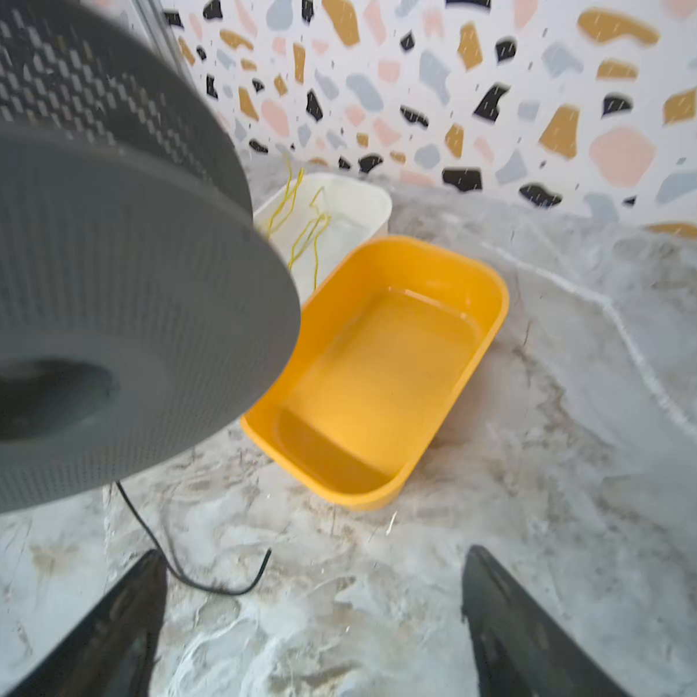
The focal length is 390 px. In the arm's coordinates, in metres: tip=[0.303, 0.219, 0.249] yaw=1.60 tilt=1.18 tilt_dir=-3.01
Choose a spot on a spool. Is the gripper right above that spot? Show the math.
Spool: at (8, 272)
Spot straight below the gripper: (394, 650)
Gap right in the picture: about -0.054 m
Gap up in the picture: about 0.046 m
Picture right, in the arm's axes = (cos(yaw), sin(yaw)) = (cos(1.60), sin(1.60)) = (-0.029, 1.000)
Picture up, in the arm's axes = (-sin(yaw), cos(yaw)) = (-1.000, -0.029)
Move = gap right * picture right + gap up * picture up = -0.054 * (-0.029, 1.000) + 0.046 * (-1.000, -0.029) = (-0.044, -0.055) m
Target = tip + move = (0.303, 0.219) + (-0.044, -0.055) = (0.259, 0.164) m
Length of the move = sqrt((-0.044)^2 + (-0.055)^2) = 0.070 m
Lined up (within 0.02 m)? 0.070 >= 0.02, so no
